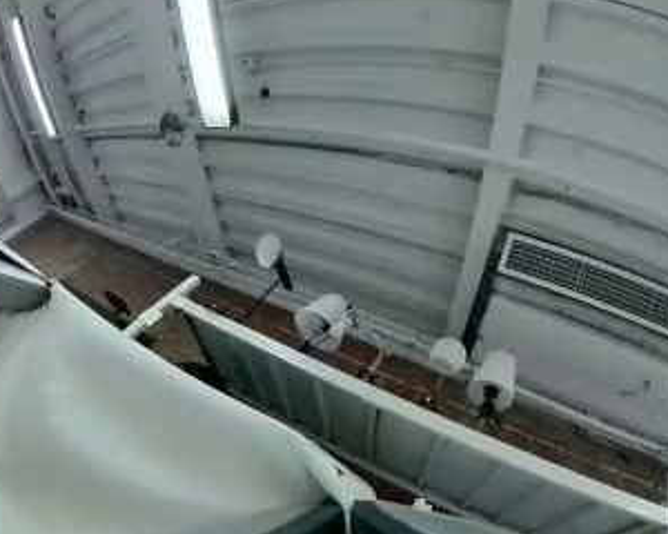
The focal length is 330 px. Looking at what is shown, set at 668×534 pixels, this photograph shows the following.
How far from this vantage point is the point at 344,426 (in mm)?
1179

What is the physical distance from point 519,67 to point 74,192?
465.6 centimetres

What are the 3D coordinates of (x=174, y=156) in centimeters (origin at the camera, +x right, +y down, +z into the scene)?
(-114.0, -82.4, 234.7)

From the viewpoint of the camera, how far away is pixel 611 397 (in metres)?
1.183

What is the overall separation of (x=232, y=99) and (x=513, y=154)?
1.188 meters

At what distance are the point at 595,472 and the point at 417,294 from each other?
137.3 centimetres

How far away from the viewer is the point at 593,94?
3.324 feet

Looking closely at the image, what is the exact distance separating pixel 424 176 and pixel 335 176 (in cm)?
50.7

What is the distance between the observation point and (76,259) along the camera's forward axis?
2974 millimetres

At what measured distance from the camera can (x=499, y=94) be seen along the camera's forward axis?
1.070 meters

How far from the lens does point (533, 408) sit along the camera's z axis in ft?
4.709

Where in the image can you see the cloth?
(70, 423)

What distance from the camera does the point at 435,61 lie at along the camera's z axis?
128.2 cm

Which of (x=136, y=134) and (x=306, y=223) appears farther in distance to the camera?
(x=136, y=134)

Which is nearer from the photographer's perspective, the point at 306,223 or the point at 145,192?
the point at 306,223

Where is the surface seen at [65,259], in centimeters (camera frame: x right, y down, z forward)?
(-275.5, -19.1, 302.0)

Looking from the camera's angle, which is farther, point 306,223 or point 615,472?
point 306,223

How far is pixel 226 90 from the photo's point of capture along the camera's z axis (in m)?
1.427
